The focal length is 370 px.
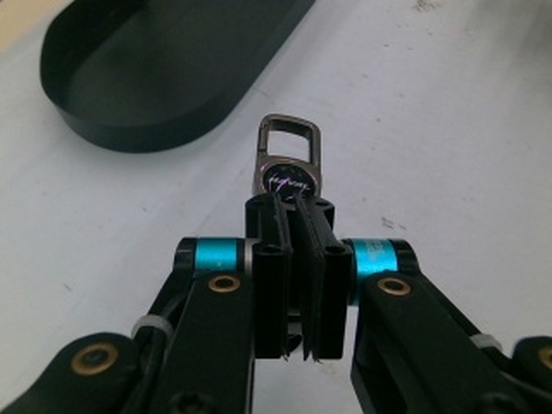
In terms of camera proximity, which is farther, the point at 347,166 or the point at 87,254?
the point at 347,166

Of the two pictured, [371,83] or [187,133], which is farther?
[371,83]

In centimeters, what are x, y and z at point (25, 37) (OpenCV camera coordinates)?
(-21.8, -14.8, 30.6)

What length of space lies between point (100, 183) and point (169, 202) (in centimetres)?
5.0

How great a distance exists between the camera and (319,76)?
29.8cm

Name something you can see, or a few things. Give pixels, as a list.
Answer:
- keyring (287,169)

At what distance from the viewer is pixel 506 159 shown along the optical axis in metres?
0.27

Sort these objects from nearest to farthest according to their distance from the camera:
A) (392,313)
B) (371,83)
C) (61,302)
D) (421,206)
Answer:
1. (392,313)
2. (61,302)
3. (421,206)
4. (371,83)

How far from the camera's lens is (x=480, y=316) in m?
0.22

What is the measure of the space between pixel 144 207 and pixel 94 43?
0.535ft

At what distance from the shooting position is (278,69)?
300mm

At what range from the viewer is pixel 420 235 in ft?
0.78

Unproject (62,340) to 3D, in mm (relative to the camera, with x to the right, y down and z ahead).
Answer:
(-118, 74, 197)

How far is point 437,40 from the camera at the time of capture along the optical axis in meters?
0.32

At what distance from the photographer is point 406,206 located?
0.25 meters

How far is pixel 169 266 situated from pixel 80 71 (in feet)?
0.60

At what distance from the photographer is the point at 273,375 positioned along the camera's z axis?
0.20 metres

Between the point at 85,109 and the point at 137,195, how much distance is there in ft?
0.29
